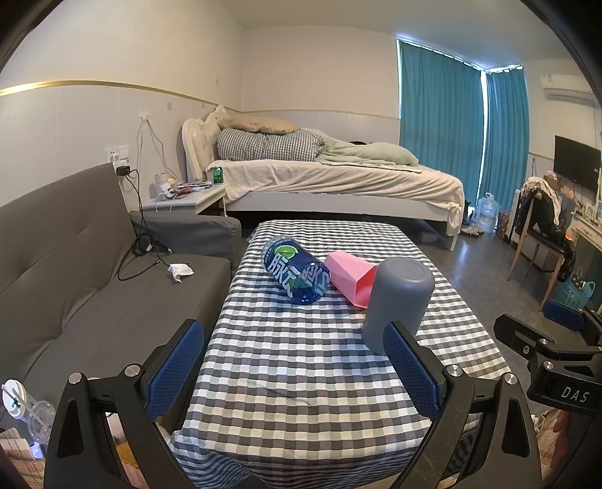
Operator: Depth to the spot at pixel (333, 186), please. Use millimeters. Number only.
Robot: 1517
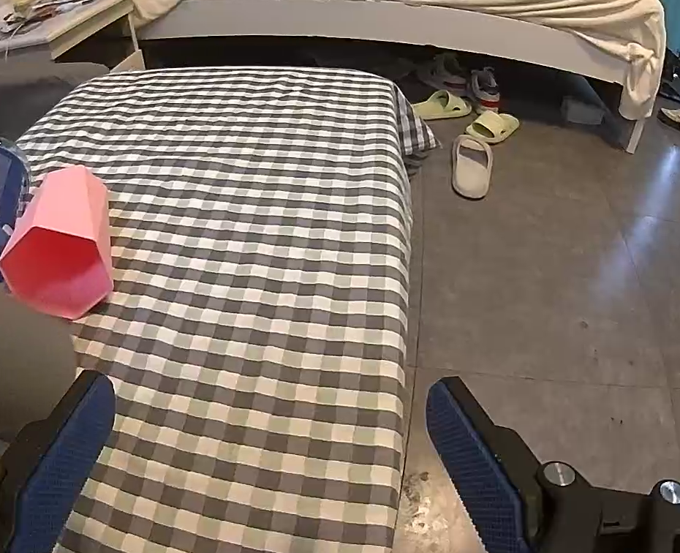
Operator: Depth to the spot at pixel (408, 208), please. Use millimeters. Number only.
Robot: 347
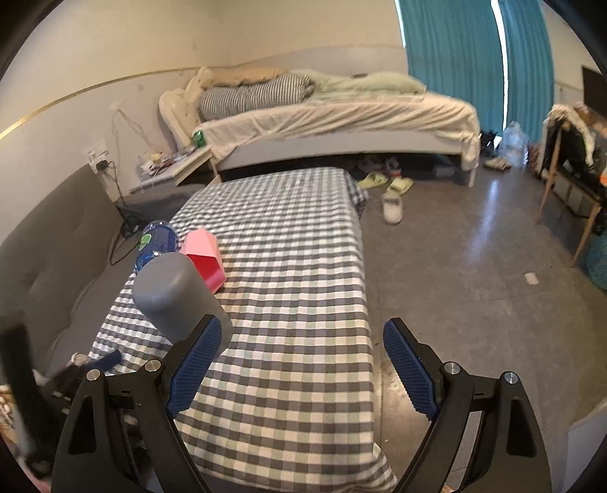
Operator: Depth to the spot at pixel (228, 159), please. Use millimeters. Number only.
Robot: 1473
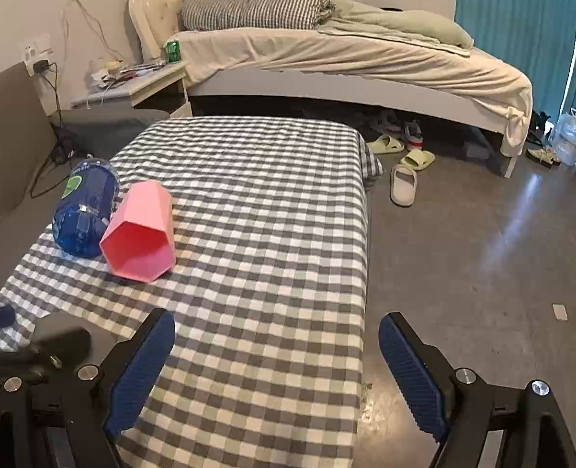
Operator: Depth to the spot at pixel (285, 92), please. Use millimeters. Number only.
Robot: 1342
